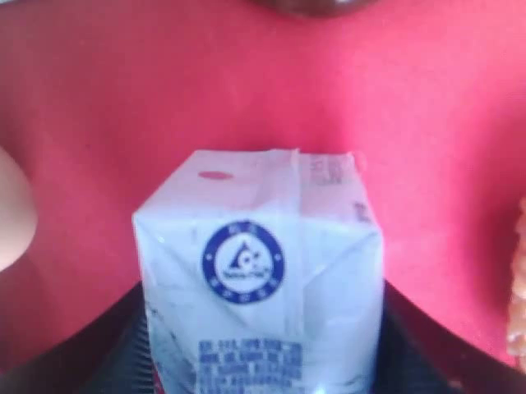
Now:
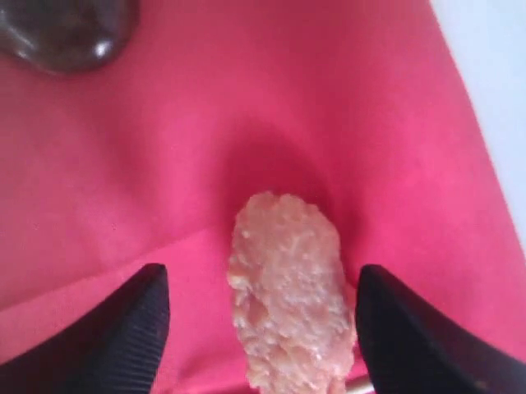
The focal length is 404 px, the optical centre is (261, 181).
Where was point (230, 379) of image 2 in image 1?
hidden
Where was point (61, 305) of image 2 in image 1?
hidden
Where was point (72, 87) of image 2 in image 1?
[320, 24]
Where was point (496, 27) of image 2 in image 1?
out of view
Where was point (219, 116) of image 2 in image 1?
[518, 67]
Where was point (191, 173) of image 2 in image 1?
[461, 142]
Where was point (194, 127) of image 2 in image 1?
[478, 82]
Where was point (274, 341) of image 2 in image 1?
out of view
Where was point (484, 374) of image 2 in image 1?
on the gripper
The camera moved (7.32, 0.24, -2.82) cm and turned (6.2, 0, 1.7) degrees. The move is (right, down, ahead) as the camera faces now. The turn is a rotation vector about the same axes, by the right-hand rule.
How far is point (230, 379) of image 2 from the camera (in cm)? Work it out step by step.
In image 1: hidden, so can't triangulate
Depth by eye ≈ 14.6 cm
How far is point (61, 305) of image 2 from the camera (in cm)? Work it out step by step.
In image 1: hidden, so can't triangulate
Depth by eye ≈ 14.6 cm
